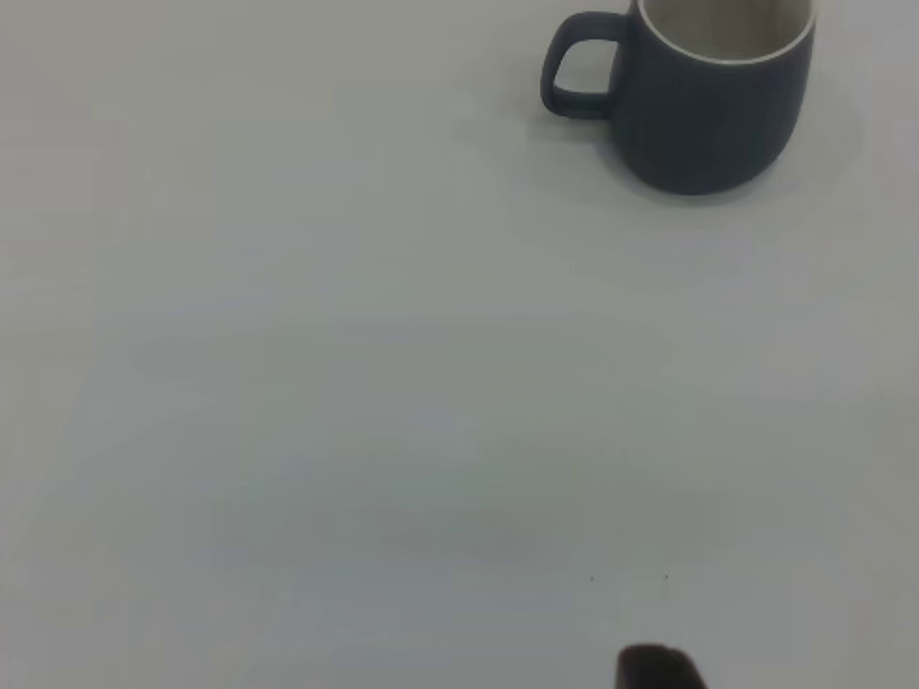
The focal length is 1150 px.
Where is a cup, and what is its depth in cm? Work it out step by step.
Location: (700, 104)
Endpoints: (542, 97), (801, 97)
Apparent span = 801 - 542 = 259 px
Physical span: about 12.3 cm
Depth = focal length * physical span / apparent span = 1150 * 12.3 / 259 = 54.6 cm
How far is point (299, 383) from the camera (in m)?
0.526
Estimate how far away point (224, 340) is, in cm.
53.7
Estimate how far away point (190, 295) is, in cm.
54.9
